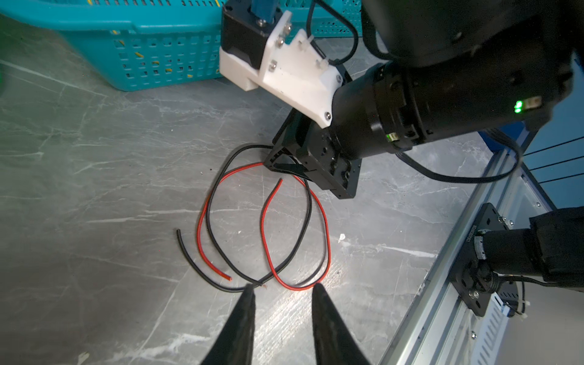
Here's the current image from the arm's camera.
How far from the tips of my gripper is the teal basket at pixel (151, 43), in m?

0.186m away.

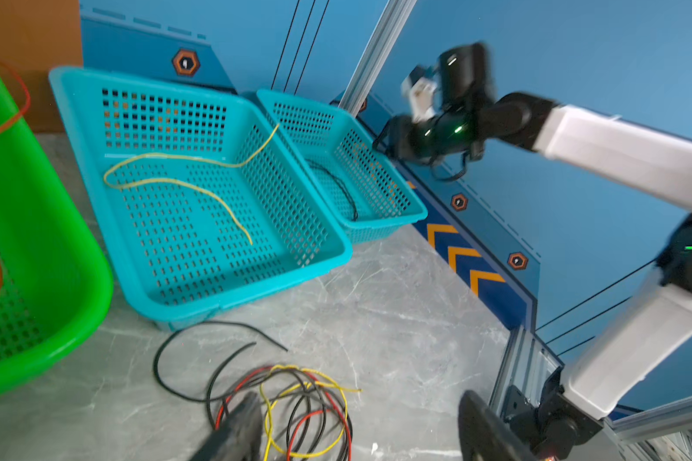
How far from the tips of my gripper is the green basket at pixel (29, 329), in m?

0.357m away.

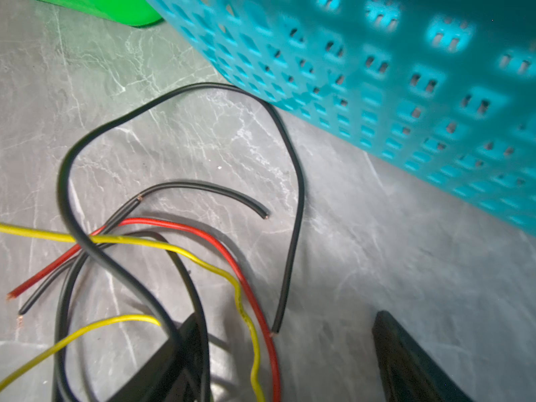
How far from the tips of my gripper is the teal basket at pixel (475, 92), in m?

0.093m away.

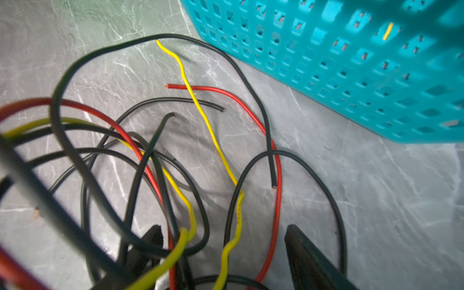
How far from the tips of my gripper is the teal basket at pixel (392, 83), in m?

0.112m away.

